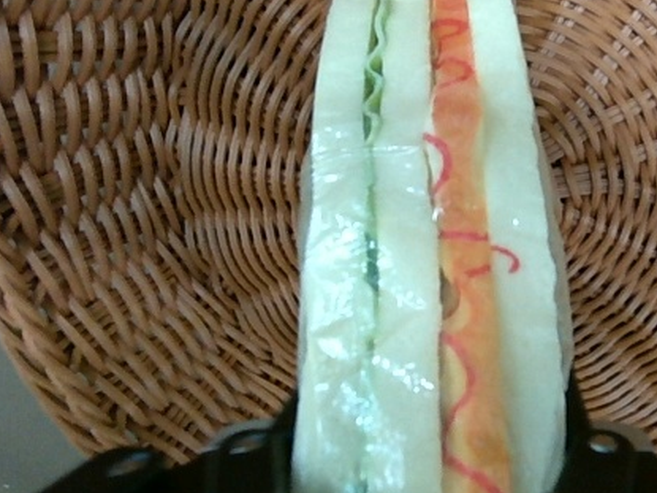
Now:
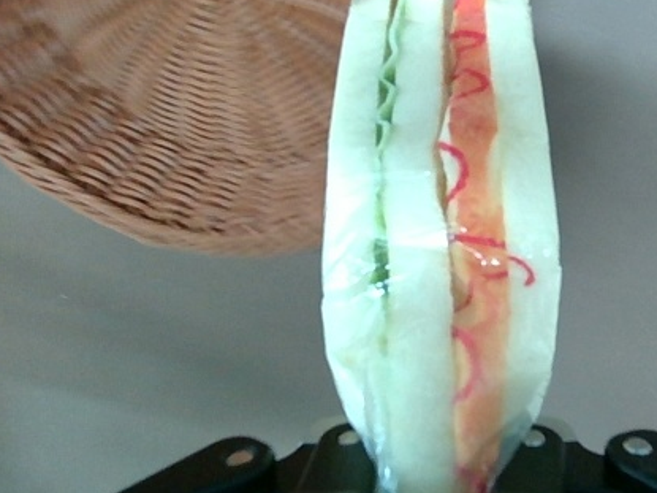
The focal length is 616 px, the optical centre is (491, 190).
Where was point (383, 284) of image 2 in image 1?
moved
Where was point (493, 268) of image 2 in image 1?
moved
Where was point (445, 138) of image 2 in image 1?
moved
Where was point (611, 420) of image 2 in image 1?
out of view
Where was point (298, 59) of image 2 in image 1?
hidden
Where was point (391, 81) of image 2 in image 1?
moved
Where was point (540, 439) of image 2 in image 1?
on the gripper
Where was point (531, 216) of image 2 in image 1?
moved
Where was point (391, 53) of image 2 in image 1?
moved
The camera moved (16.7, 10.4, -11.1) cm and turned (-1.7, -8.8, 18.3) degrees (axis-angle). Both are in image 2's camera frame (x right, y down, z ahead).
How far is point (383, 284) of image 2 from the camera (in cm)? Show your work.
In image 1: it moved, so can't triangulate
Depth by eye ≈ 12.3 cm
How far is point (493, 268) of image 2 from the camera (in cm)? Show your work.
In image 1: it moved, so can't triangulate
Depth by eye ≈ 12.5 cm
